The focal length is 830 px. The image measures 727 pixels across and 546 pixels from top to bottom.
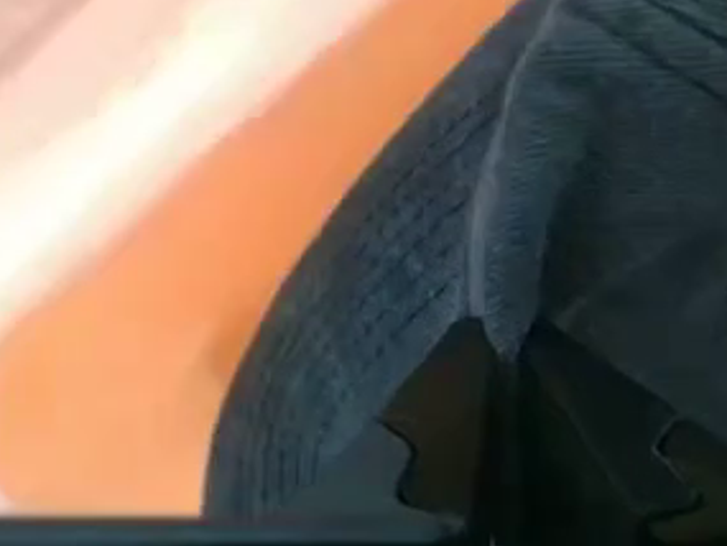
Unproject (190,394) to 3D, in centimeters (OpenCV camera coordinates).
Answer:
(-4.5, 3.2, 22.5)

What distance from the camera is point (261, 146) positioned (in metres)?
0.21

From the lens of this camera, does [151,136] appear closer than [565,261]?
No

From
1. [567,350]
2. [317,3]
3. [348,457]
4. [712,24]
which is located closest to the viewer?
[348,457]

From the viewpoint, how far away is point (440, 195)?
0.401ft

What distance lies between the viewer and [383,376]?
0.12 m

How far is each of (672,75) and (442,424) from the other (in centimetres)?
7.0

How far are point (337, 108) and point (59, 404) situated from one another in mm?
115

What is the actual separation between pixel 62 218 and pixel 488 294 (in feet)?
0.53

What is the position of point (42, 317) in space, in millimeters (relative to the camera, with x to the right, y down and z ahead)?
(-89, 12, 239)

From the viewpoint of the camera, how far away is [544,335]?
0.318 feet

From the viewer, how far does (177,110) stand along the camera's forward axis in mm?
219

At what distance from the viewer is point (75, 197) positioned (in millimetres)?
231

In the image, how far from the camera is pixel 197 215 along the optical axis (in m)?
0.22

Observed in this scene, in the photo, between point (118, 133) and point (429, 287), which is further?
point (118, 133)

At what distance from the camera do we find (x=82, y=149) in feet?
0.75

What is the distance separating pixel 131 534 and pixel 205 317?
187 mm

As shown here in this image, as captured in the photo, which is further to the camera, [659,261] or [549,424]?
[659,261]

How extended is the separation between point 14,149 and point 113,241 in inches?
1.57

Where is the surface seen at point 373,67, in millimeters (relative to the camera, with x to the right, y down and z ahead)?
(3, -51, 201)

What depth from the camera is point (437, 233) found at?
0.12 metres

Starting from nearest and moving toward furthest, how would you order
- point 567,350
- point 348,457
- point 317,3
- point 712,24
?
point 348,457, point 567,350, point 712,24, point 317,3
